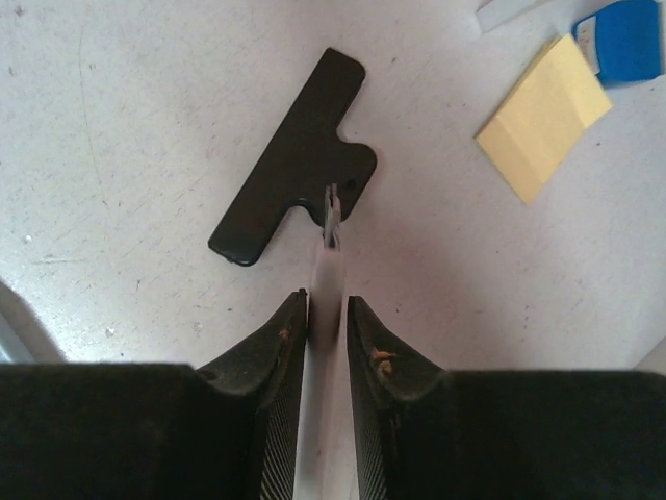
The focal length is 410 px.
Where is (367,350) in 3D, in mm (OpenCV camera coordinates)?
(8, 22, 92)

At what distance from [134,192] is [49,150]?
3.1 centimetres

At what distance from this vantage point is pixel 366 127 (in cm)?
18.9

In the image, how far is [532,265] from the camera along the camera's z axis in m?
0.232

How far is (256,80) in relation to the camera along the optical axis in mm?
170

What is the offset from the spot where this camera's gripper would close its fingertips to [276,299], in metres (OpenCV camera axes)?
(-0.023, 0.002, 0.030)

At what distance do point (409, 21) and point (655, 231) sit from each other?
21.5 centimetres

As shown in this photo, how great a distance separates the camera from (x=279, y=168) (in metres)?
0.168

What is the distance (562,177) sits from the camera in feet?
0.773

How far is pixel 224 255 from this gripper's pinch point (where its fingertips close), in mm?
48

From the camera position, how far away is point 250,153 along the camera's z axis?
171 millimetres

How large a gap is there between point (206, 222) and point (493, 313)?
0.517ft

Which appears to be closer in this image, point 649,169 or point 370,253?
point 370,253

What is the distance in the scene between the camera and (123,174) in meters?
0.155

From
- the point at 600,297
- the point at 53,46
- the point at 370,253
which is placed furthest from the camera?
the point at 600,297

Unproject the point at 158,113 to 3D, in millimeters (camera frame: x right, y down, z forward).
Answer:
(-67, -54, 157)

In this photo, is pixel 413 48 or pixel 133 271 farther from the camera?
pixel 413 48

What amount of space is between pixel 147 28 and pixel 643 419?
0.182 metres

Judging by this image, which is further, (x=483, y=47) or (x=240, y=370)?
(x=483, y=47)

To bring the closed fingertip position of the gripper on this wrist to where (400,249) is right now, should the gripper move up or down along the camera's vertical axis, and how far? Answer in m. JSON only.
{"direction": "up", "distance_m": 0.020}

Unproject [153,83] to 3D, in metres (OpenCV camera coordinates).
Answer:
(-0.068, -0.065, 0.156)

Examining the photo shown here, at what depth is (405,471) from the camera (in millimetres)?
54

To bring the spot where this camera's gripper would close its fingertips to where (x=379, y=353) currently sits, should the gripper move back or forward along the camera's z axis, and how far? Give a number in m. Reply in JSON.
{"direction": "back", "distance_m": 0.059}

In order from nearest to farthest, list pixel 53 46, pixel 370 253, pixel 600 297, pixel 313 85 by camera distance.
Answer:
pixel 53 46 < pixel 313 85 < pixel 370 253 < pixel 600 297

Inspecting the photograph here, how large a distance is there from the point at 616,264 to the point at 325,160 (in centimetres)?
20.8

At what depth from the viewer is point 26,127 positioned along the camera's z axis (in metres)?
0.143

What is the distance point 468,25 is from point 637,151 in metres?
0.143
